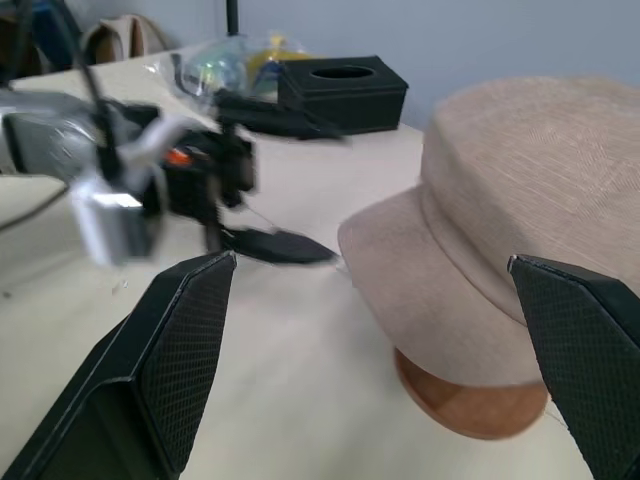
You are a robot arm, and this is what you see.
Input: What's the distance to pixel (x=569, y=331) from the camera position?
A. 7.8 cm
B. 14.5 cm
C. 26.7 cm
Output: A. 7.8 cm
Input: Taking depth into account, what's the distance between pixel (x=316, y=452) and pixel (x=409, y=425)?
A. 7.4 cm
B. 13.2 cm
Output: A. 7.4 cm
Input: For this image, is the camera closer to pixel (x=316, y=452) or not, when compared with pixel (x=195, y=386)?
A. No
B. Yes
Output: A. No
